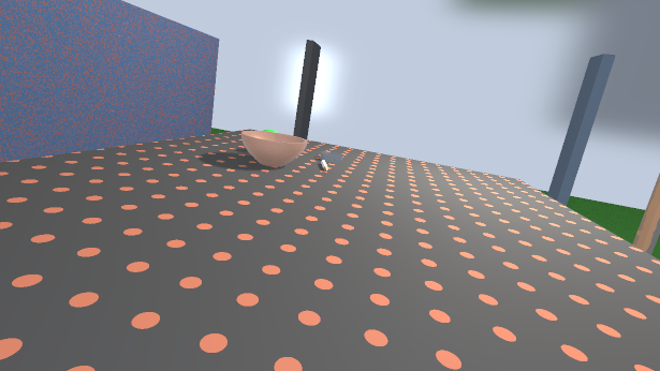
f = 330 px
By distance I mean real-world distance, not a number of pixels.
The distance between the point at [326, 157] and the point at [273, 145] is 21.1 cm.
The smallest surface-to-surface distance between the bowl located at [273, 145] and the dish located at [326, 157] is 9.9 cm.
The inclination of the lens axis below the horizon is 15 degrees.
